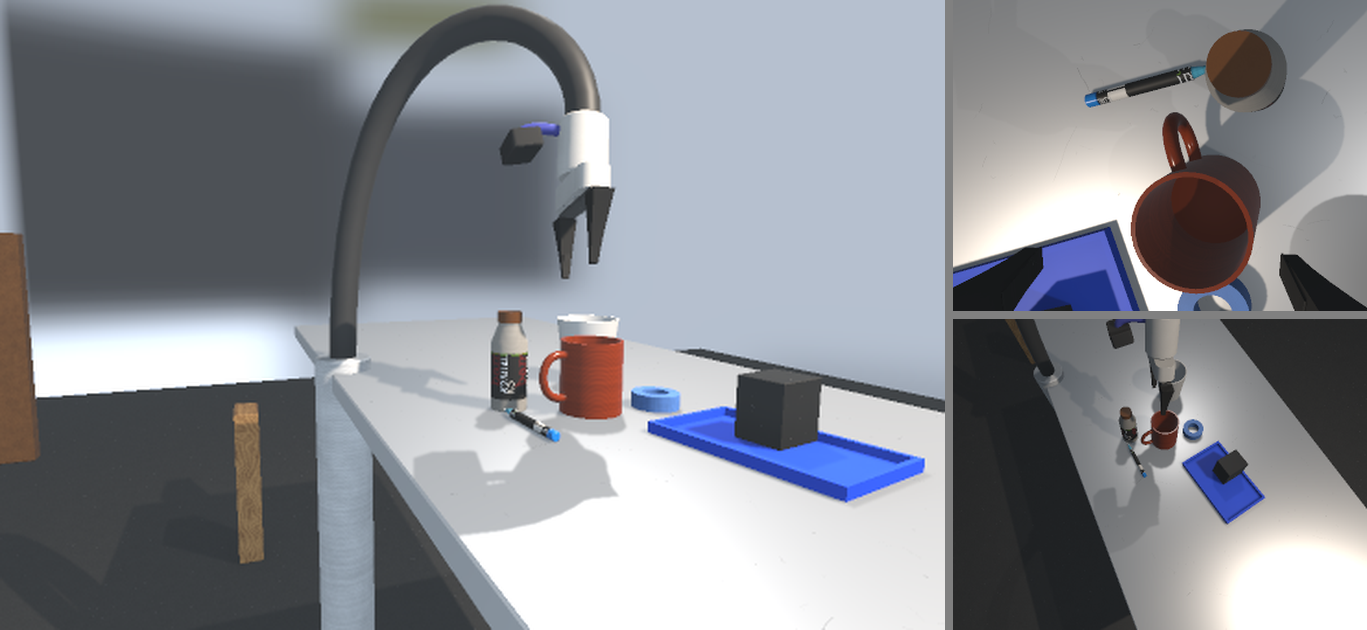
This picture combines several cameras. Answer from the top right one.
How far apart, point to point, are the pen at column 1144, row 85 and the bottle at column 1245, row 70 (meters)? About 0.139 meters.
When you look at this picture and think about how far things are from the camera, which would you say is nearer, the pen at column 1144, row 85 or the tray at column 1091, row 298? The pen.
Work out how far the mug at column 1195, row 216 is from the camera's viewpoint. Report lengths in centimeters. About 31.4 centimeters.
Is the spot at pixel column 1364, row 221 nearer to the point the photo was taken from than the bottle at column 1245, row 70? No.
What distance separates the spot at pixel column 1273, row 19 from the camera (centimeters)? About 28.3 centimeters.
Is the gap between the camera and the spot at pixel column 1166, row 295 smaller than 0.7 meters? Yes.
